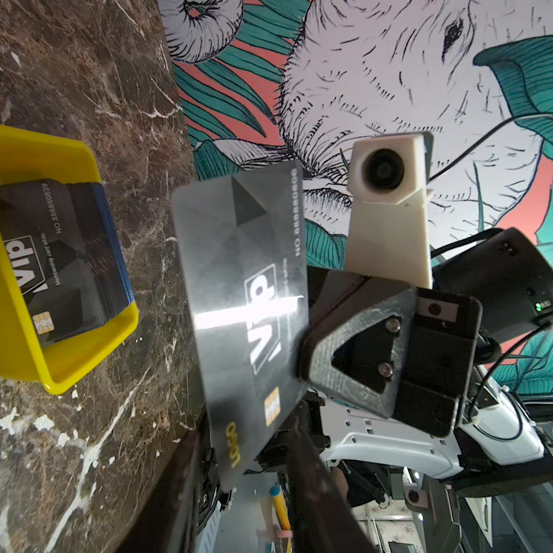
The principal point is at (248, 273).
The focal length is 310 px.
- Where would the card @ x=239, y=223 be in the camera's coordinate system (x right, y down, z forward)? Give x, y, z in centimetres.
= (0.0, -1.1, 8.3)
